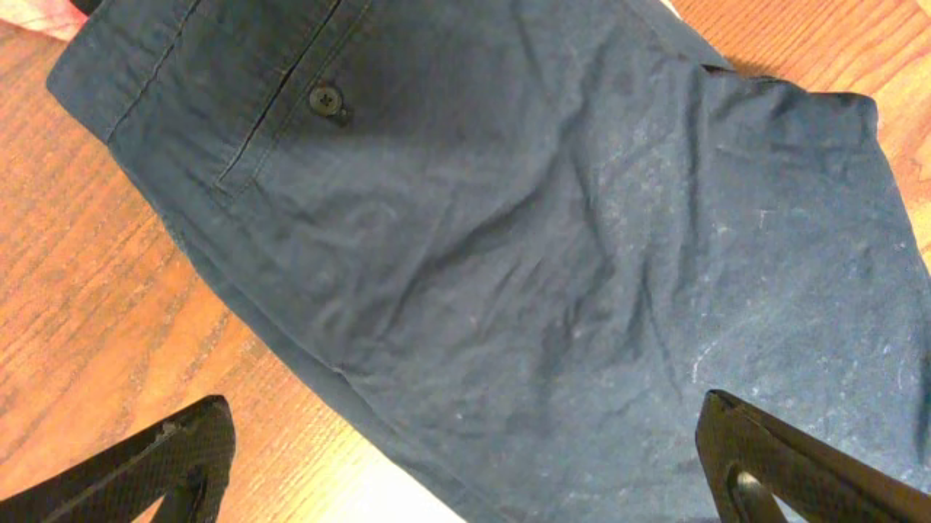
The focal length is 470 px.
Give the along-axis distance from the fingertip plane to the dark button. Use meters. Roughly is fine. Digits only. 0.18
Give the along-axis distance from the fingertip plane to the cloth at pixel (x=541, y=230). Use meters. Roughly is fine. Digits only. 0.16
Up or down, going by the wrist camera, to point the end effector at the dark button? up
